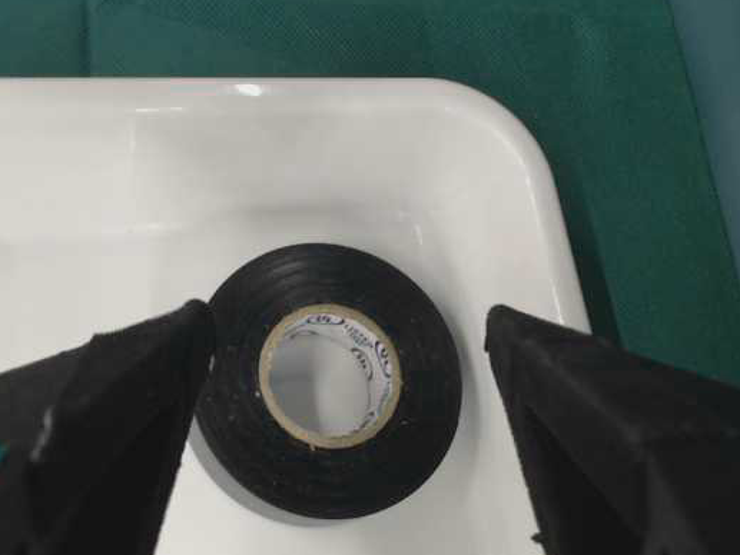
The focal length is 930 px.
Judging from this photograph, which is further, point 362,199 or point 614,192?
point 614,192

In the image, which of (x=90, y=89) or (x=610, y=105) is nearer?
(x=90, y=89)

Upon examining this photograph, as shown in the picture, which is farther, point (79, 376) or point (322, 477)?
point (322, 477)

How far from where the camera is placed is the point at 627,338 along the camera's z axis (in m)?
0.288

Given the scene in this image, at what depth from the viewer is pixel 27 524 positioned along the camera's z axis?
0.275 ft

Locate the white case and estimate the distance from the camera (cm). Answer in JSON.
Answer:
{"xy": [90, 179], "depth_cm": 23.4}

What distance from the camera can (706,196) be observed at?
31.6 centimetres

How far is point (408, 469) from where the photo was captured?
9.16 inches

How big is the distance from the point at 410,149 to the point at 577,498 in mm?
147

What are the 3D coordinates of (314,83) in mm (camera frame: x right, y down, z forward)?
(-14, -49, 235)

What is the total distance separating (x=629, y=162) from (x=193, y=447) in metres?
0.173

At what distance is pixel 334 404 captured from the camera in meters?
0.237

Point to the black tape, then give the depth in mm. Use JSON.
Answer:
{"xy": [334, 468], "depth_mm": 227}

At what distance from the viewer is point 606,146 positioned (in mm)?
311

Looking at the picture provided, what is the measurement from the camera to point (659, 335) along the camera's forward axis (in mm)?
291

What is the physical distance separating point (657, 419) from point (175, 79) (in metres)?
0.163

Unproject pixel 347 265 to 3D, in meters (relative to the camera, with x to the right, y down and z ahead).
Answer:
(-0.006, -0.003, 0.247)

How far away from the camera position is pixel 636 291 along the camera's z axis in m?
0.295
